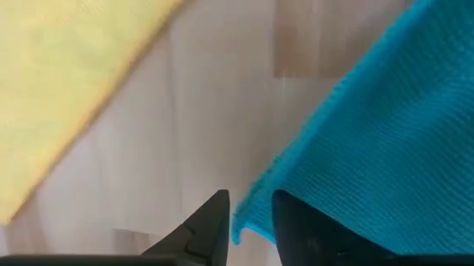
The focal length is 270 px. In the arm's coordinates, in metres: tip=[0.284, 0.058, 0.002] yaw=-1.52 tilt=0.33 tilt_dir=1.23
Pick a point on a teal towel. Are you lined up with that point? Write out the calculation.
Teal towel: pixel (385, 163)
Where the gripper would land: (257, 188)
Offset right in the picture ≈ 0.047 m
Offset up in the picture ≈ 0.017 m
Picture right, in the arm's axes = (cos(yaw), sin(yaw)) = (cos(-1.52), sin(-1.52)) = (0.051, -0.999)
Picture up, in the arm's axes = (-sin(yaw), cos(yaw)) = (0.999, 0.051)
Move = offset right × picture right + offset up × picture up = 0.047 × (0.051, -0.999) + 0.017 × (0.999, 0.051) = (0.019, -0.046) m
Goal = tip + move = (0.284, 0.058) + (0.019, -0.046) = (0.303, 0.012) m
Length of the move = √(0.019² + (-0.046)²) = 0.050 m
Lined up (within 0.02 m)? 0.050 ≥ 0.02, so no
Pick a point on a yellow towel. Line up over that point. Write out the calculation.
Yellow towel: pixel (47, 51)
Where the gripper would land: (257, 188)
Offset right in the picture ≈ -0.104 m
Offset up in the picture ≈ 0.060 m
Picture right, in the arm's axes = (cos(yaw), sin(yaw)) = (cos(-1.52), sin(-1.52)) = (0.051, -0.999)
Picture up, in the arm's axes = (-sin(yaw), cos(yaw)) = (0.999, 0.051)
Move = offset right × picture right + offset up × picture up = -0.104 × (0.051, -0.999) + 0.060 × (0.999, 0.051) = (0.055, 0.107) m
Goal = tip + move = (0.284, 0.058) + (0.055, 0.107) = (0.339, 0.165) m
Length of the move = √(0.055² + 0.107²) = 0.120 m
Lined up before the move (within 0.02 m)? 0.120 ≥ 0.02, so no
